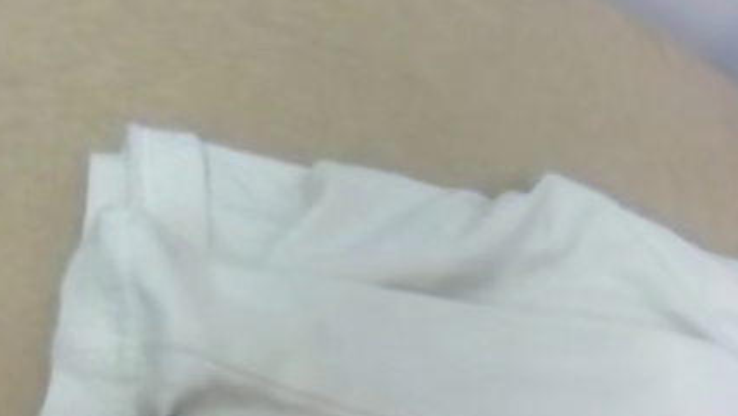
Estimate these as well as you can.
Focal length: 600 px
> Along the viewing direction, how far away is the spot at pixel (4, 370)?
15.1 centimeters
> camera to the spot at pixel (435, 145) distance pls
26.6 centimeters
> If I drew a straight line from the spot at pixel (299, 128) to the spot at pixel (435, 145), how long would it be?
6.4 centimeters
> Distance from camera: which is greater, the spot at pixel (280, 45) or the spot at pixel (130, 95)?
the spot at pixel (280, 45)
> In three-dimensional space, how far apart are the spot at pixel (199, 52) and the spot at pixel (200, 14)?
2.4 centimeters
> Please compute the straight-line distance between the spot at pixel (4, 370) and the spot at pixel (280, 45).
17.7 centimeters
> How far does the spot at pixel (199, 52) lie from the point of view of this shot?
23.8 centimeters
